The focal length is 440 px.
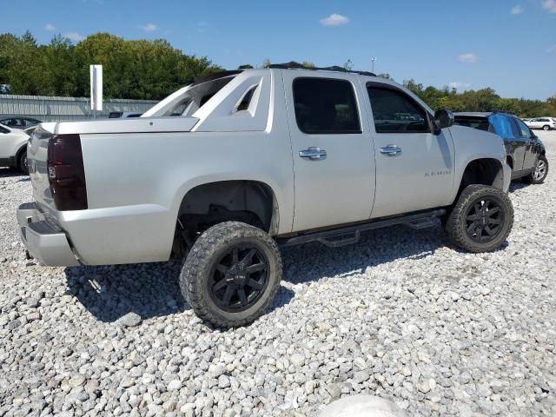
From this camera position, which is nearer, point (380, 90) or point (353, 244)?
point (380, 90)

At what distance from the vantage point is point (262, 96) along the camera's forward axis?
3.56 m

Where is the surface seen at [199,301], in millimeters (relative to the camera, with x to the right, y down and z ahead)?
(-574, 676, 3225)

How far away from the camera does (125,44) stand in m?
38.9

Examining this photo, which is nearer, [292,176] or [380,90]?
[292,176]

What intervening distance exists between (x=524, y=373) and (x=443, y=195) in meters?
2.24

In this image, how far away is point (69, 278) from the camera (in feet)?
13.9

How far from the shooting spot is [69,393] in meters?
2.67

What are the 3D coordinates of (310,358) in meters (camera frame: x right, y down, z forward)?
(0.23, 1.04, 3.07)

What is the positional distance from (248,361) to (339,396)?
0.69m

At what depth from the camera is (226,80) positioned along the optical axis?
3943mm

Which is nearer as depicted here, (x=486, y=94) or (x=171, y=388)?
(x=171, y=388)

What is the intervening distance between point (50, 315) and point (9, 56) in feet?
97.0

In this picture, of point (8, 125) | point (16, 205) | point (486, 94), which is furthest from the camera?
point (486, 94)

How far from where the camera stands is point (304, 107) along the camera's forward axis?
378cm

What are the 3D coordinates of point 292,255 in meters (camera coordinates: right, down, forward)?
(0.16, 0.54, 5.06)

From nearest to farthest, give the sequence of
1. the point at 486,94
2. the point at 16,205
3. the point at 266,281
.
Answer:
the point at 266,281, the point at 16,205, the point at 486,94

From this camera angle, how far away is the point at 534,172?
10.1 meters

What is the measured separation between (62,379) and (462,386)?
8.29ft

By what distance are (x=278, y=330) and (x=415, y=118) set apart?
2.62 metres

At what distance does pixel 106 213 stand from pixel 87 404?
1.16m

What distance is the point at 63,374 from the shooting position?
9.36 ft

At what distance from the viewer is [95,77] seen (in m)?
8.86
